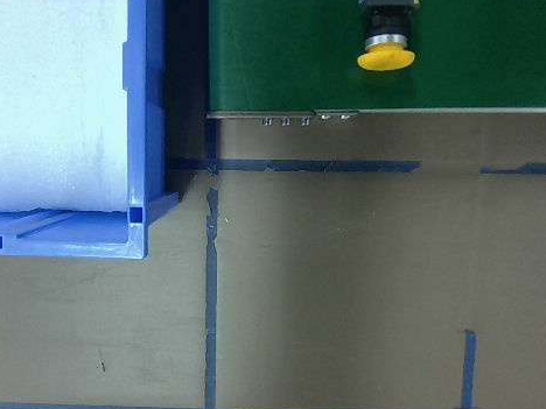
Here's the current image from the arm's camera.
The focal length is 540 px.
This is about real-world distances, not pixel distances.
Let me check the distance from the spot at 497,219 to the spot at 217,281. 25.7 cm
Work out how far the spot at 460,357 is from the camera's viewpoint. 50.8 cm
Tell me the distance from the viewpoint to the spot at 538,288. 50.3 cm
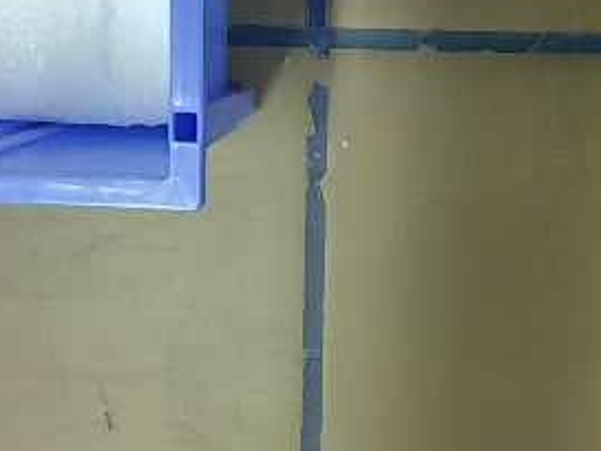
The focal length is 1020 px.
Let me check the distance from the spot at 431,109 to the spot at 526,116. 4.6 cm
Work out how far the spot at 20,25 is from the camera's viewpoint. 46.4 cm
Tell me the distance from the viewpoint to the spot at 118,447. 53.4 cm
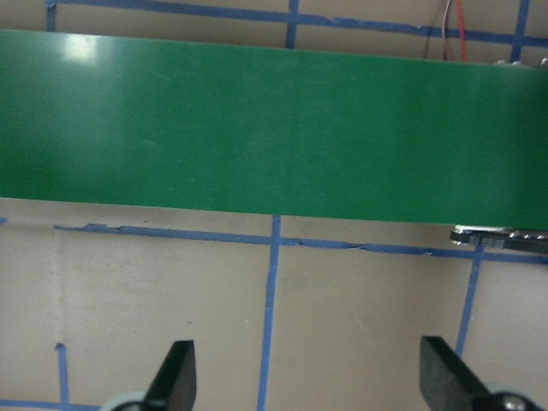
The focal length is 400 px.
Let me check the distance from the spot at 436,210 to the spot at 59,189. 35.2 cm
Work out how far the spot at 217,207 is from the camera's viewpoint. 37.2 cm
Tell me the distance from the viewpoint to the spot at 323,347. 48.6 cm
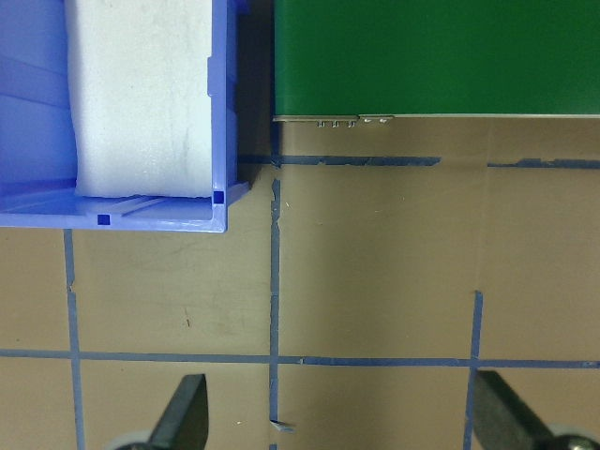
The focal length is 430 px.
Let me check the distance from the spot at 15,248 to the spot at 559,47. 61.3 cm
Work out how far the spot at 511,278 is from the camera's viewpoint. 50.8 cm
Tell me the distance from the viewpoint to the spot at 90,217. 35.9 cm
